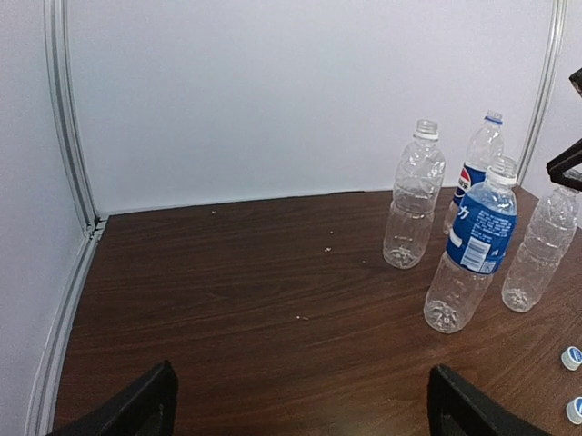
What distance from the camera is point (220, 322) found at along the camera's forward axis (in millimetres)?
326

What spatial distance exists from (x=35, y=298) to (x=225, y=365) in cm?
27.0

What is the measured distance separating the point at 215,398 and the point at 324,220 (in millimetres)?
350

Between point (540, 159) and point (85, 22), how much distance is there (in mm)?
1200

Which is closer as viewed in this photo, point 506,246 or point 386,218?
point 506,246

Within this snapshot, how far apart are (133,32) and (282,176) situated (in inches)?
15.38

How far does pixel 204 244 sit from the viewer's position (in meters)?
0.444

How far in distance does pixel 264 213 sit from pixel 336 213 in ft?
0.422

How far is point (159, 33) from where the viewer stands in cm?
39.2

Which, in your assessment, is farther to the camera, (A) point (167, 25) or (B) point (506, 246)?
(A) point (167, 25)

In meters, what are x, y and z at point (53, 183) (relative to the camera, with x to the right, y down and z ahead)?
(-0.388, -0.069, 0.373)

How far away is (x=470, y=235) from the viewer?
26.3cm

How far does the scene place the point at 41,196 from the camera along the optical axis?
33.4cm

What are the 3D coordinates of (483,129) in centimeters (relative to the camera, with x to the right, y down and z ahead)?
(28.8, -15.3, 40.2)

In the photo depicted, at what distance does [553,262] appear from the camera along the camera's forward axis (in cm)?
29.8

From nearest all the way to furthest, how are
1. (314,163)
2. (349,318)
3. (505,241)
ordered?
1. (505,241)
2. (349,318)
3. (314,163)

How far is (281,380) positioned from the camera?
27.0 centimetres

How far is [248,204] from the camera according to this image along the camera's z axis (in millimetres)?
555

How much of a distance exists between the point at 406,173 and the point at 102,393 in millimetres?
417

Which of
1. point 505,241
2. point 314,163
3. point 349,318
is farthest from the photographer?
point 314,163

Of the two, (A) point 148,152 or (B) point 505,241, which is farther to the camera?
(A) point 148,152

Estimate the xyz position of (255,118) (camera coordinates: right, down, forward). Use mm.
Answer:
(-79, -196, 524)

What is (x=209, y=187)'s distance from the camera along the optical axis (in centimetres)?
56.8
